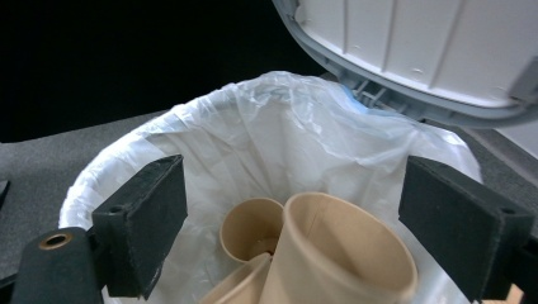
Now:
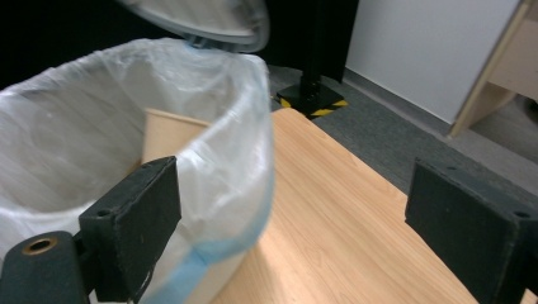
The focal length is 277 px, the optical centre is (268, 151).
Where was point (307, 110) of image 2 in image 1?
hidden
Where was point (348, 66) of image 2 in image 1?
hidden
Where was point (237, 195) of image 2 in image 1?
out of view
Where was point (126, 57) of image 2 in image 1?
[261, 94]
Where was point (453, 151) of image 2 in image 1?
out of view
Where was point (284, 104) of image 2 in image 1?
hidden
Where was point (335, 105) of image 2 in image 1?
hidden
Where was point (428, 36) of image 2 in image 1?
out of view
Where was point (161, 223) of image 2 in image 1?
on the gripper
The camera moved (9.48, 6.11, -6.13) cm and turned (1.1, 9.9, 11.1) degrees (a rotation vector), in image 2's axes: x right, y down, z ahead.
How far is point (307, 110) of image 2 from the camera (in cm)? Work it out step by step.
In image 1: hidden, so can't triangulate
Estimated depth ~ 161.9 cm
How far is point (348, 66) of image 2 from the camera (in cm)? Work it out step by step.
In image 1: hidden, so can't triangulate
Estimated depth ~ 175.9 cm
